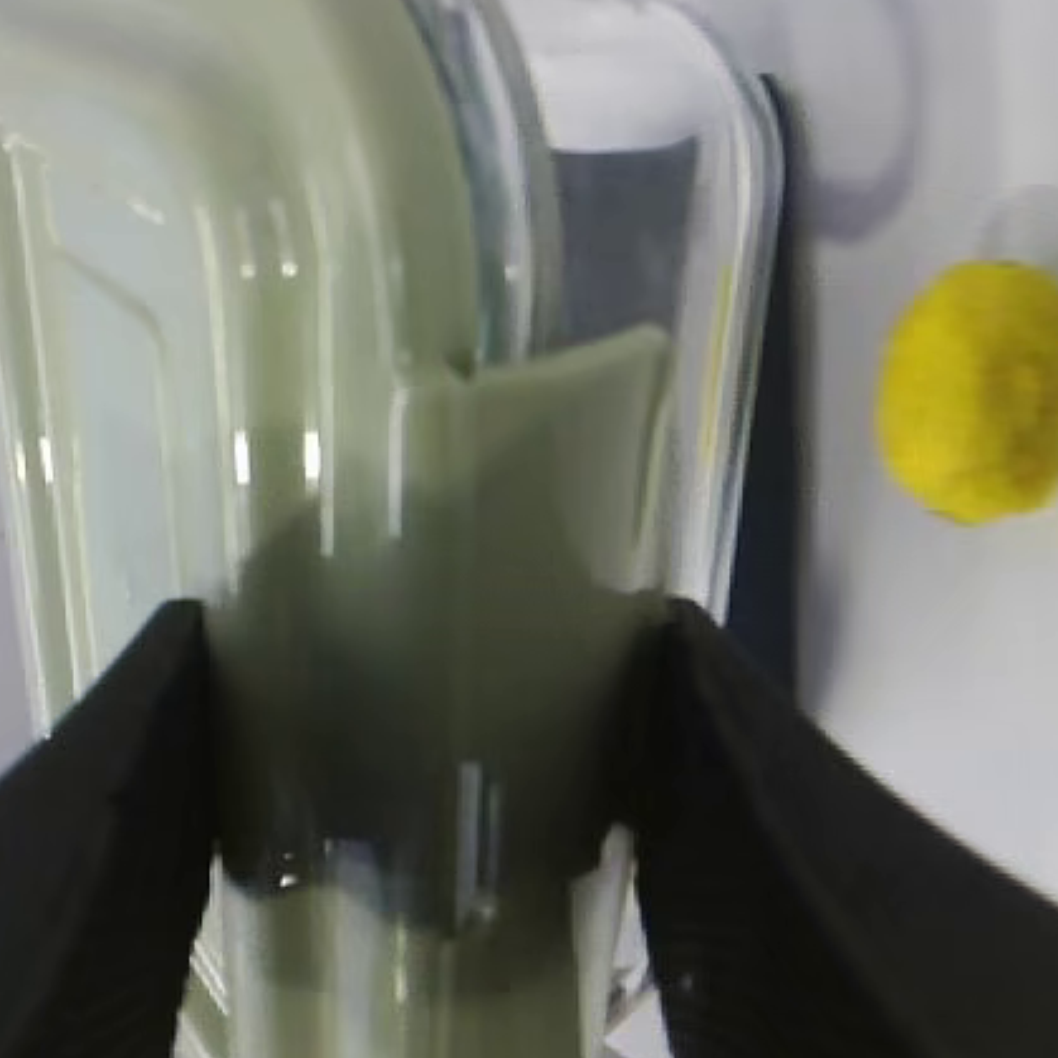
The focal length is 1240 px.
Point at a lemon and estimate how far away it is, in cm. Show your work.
Position in the image: (988, 385)
Edges: (959, 521), (1011, 263)
Size in the image = √((1011 − 959)² + (521 − 263)²) = 263 px
Physical size ≈ 6.8 cm
Depth = focal length × physical size / size in the image = 1240 × 6.8 / 263 = 32.1 cm
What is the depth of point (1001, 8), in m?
0.36
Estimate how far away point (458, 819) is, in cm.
10.2
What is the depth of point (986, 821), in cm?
35.6
